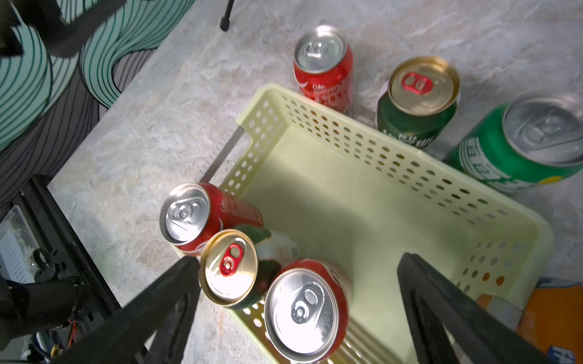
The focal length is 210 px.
How far must the end effector move forward until its tips are level with the bright green can at pixel 536,135? A rough figure will do. Answer in a sentence.
=> The bright green can at pixel 536,135 lies ahead of the gripper tips, along the gripper axis, by 0.08 meters.
Where does the bright green can at pixel 536,135 sit, left or right, with respect to the gripper? Answer in a sentence.
=> The lateral correction needed for the bright green can at pixel 536,135 is to the right.
